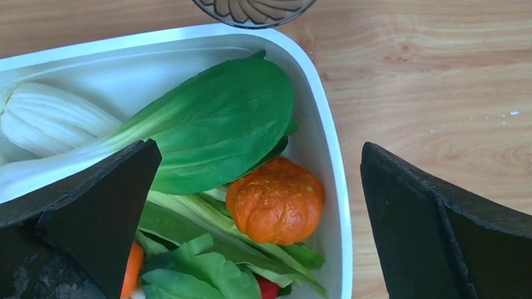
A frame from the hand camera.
Prompt: Identify whether the small orange pumpkin at column 274, row 198 is left or right of the gripper in the image.
Response: Right.

Prompt: Relative to my gripper, is the white tray at column 122, row 70 on the left or the right?
Response: Left.

Prompt: Along the approach axis only, how far from the fingertips to the small orange pumpkin at column 274, row 198, in centimeters?
Response: Approximately 4.1 cm.

Prompt: Suppose you drive the end effector forward by 20 cm. Would you still come up short of the white tray at column 122, row 70? (Y/N)
Response: N.

